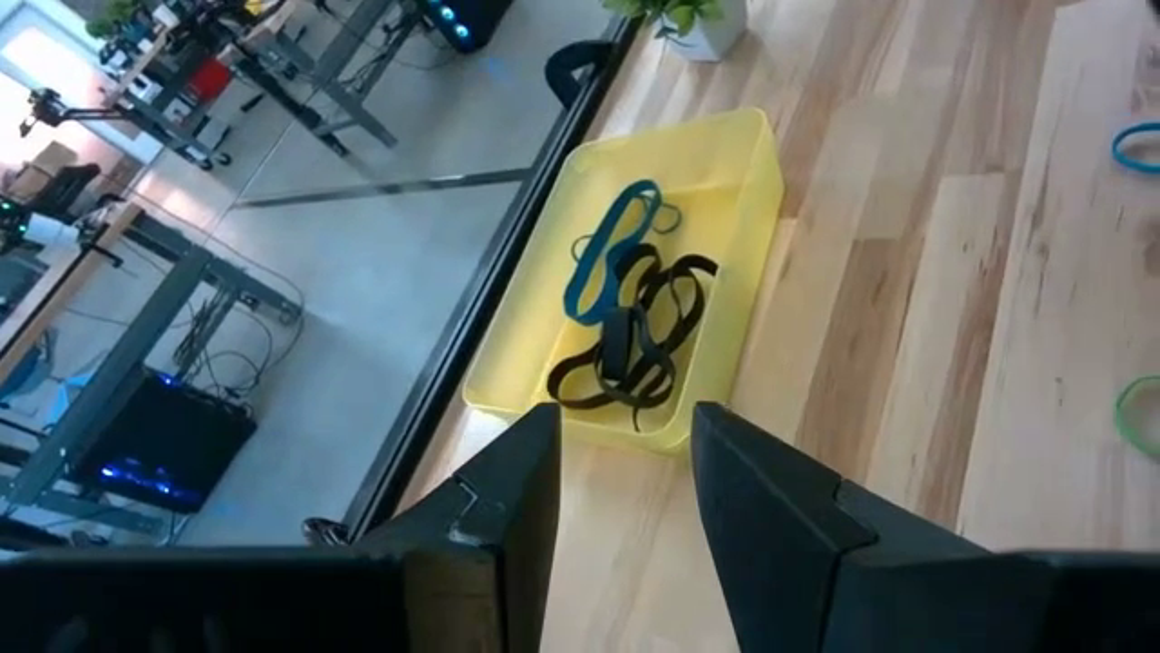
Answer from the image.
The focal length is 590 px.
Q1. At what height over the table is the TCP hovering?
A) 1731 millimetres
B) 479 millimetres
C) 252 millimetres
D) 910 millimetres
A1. C)

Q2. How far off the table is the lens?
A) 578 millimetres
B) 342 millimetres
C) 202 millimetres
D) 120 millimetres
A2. B)

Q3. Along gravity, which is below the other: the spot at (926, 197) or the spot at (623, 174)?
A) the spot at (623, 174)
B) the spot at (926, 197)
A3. B)

